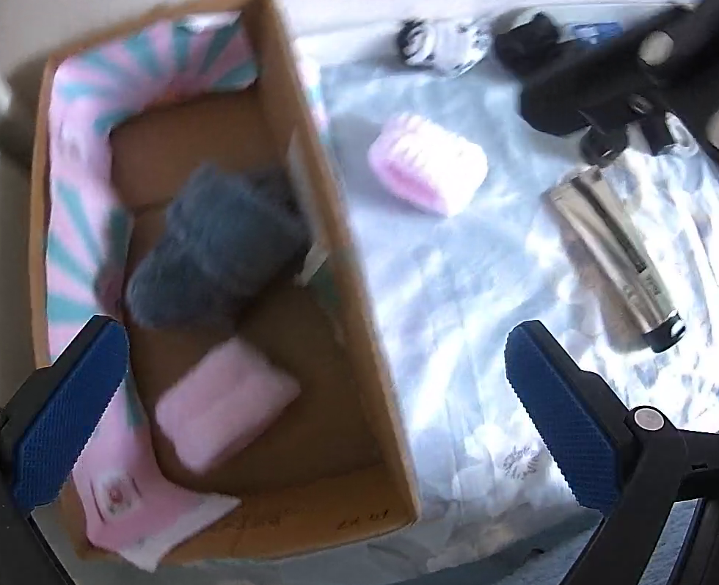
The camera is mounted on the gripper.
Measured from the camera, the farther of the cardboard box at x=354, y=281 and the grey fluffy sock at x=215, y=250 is the grey fluffy sock.
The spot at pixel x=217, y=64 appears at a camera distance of 28.4cm.
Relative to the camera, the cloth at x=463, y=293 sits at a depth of 30.4cm.
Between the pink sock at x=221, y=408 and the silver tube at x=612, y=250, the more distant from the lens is the silver tube.
